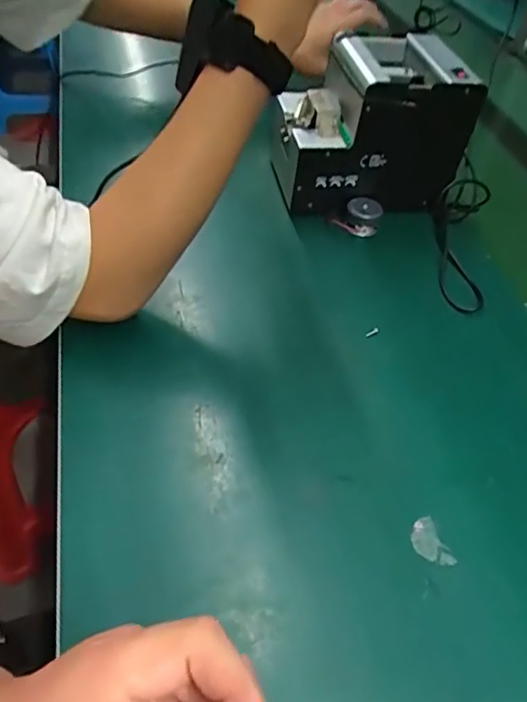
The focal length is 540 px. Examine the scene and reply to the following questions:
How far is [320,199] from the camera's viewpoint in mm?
584

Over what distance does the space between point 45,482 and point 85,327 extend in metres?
0.86

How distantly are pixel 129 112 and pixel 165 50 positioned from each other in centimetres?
14.1

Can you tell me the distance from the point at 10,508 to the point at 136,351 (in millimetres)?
600

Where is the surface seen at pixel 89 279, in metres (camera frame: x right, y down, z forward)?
(-0.129, -0.053, 0.403)

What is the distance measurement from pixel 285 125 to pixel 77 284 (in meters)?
0.31

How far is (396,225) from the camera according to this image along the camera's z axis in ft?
1.93

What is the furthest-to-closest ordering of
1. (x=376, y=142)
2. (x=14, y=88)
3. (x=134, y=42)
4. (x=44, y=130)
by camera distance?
(x=14, y=88), (x=44, y=130), (x=134, y=42), (x=376, y=142)

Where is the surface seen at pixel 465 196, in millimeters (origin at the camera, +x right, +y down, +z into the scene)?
(233, -179, 629)

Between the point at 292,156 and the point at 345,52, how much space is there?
11.2 centimetres

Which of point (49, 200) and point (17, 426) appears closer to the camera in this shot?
point (49, 200)

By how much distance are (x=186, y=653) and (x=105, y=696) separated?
3.4 cm

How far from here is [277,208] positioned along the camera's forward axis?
0.58 meters

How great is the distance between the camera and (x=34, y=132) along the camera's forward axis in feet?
6.03

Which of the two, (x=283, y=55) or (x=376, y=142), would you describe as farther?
(x=376, y=142)

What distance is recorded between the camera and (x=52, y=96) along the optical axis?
6.104 ft

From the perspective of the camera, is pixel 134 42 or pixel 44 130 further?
pixel 44 130

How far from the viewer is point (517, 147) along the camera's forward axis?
1.18 metres

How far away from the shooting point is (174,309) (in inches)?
19.03

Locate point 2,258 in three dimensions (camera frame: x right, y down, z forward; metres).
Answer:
(-0.185, -0.066, 0.384)

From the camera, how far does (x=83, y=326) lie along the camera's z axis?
460 millimetres

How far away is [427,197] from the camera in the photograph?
23.85 inches

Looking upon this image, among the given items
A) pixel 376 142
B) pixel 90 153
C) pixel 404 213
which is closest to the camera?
pixel 376 142
